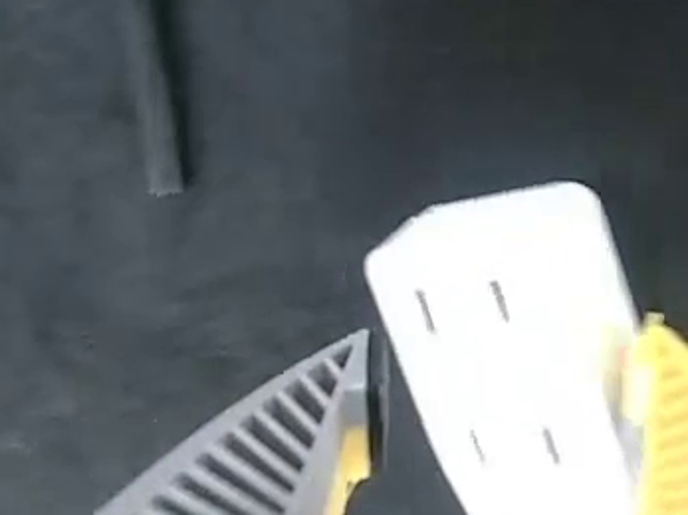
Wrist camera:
nearer the camera, the surface at x=391, y=40 or the surface at x=0, y=436:
surface at x=391, y=40
depth reading for the surface at x=115, y=58 (millimetres):
135
sensor-to-surface at x=308, y=102 distance (millimetres):
135
measured depth of the surface at x=62, y=422 (millimetres):
155
sensor-to-surface at x=201, y=254 distance (millimetres):
144
